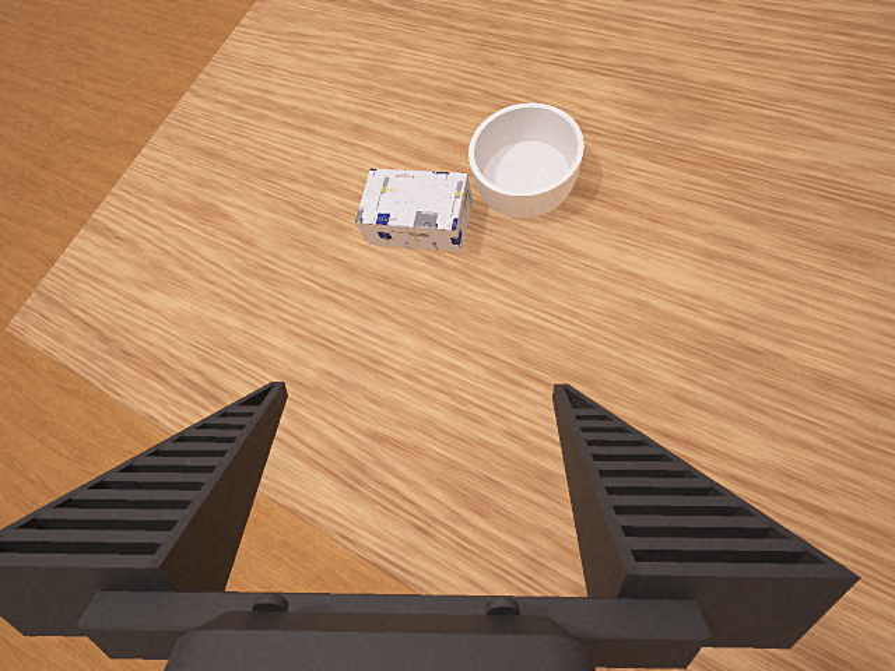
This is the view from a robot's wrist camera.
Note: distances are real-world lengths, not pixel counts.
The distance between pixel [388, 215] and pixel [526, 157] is 13 centimetres.
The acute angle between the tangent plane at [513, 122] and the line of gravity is 4°.
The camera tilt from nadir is 21°.
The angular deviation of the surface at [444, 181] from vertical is 90°.
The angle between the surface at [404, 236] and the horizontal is 90°.
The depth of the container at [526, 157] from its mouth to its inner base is 3 centimetres.
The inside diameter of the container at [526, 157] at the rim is 8 centimetres.
